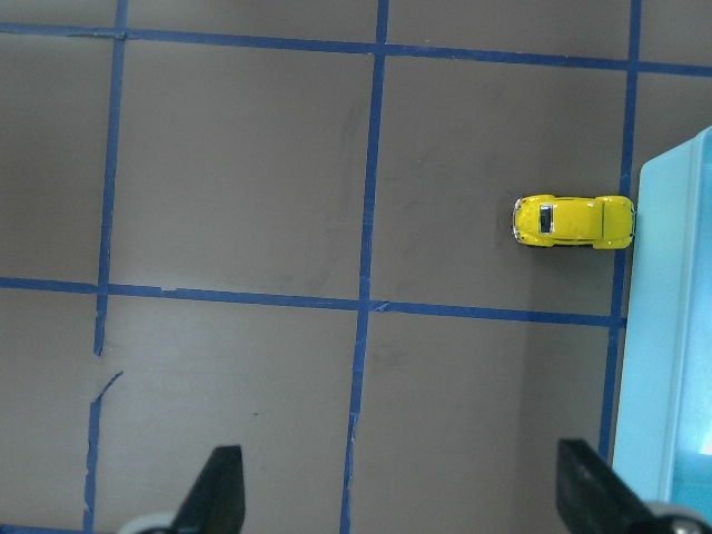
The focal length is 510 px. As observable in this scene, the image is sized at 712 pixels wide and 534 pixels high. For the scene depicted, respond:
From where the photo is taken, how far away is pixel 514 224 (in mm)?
477

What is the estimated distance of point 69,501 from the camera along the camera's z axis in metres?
0.49

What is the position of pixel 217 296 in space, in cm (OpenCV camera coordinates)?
(-13.8, 3.1, 48.8)

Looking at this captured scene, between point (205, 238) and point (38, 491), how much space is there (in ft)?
0.97

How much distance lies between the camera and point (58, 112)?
48.2 centimetres

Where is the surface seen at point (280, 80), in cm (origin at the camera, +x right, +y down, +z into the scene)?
(-7.7, -17.1, 48.1)

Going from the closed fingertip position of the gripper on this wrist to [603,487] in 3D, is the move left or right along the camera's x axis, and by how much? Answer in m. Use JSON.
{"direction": "right", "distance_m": 0.045}

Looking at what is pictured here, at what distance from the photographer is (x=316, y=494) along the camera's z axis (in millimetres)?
494

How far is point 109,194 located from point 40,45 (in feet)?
0.51

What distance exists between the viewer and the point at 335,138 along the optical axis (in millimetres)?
483

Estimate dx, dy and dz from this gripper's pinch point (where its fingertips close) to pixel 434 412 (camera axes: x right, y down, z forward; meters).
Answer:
(0.058, 0.082, 0.332)

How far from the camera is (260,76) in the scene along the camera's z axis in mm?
481

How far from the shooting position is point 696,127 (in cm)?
48.4

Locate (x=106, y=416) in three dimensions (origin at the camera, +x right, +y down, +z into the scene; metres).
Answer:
(-0.246, 0.147, 0.491)

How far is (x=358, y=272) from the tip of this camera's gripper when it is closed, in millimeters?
332

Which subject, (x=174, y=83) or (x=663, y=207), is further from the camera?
(x=174, y=83)

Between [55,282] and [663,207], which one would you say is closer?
[663,207]

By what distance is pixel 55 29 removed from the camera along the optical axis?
1.573 feet

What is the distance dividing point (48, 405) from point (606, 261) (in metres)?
0.55

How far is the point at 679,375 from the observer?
393 mm

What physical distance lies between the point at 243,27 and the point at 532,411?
0.45 meters

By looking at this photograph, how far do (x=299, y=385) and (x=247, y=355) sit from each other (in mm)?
57

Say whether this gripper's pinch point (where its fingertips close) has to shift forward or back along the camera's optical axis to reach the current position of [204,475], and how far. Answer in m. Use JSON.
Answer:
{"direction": "back", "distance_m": 0.034}

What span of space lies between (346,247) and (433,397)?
16.6 cm
